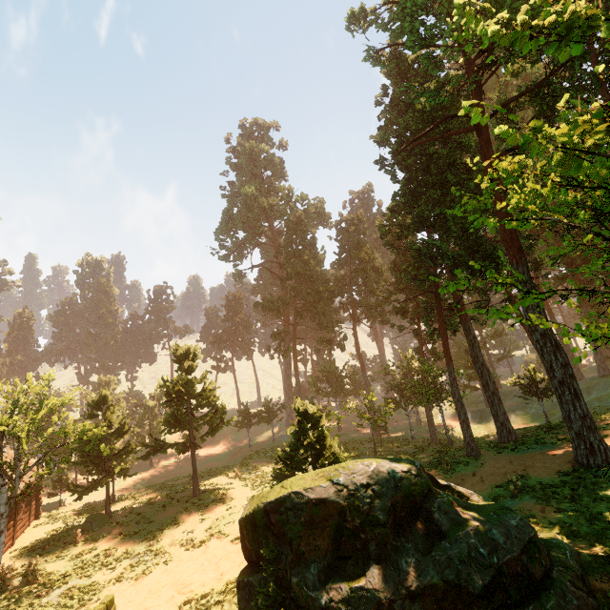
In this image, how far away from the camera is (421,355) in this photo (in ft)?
111

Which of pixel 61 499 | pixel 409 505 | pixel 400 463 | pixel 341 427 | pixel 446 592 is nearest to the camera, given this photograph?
pixel 446 592

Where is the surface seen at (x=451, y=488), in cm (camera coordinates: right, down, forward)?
(525, 659, 1095)

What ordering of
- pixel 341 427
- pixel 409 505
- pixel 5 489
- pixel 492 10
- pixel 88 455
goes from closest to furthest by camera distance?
pixel 492 10 < pixel 409 505 < pixel 5 489 < pixel 88 455 < pixel 341 427

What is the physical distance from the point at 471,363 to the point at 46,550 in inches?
1745

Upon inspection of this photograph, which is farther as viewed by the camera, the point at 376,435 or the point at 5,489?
the point at 376,435

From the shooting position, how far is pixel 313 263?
4038cm

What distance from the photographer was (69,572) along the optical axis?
51.4ft

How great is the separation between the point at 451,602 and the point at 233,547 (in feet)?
43.3

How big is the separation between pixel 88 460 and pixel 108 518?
4254mm

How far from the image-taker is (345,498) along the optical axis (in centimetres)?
704

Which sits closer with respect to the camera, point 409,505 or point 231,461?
point 409,505

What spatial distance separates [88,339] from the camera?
6788 cm

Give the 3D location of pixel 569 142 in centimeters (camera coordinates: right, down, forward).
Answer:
(286, -176, 330)

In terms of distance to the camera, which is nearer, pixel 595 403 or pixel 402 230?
pixel 402 230

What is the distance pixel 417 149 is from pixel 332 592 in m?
26.2

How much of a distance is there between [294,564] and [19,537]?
2674 cm

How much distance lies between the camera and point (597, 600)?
6848mm

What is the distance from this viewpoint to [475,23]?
3.46 metres

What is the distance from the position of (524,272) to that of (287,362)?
35.5 m

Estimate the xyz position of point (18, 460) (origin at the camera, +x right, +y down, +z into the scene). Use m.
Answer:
(-13.74, 7.48, 14.63)

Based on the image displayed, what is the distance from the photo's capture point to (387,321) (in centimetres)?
4122

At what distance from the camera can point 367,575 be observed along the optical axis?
249 inches
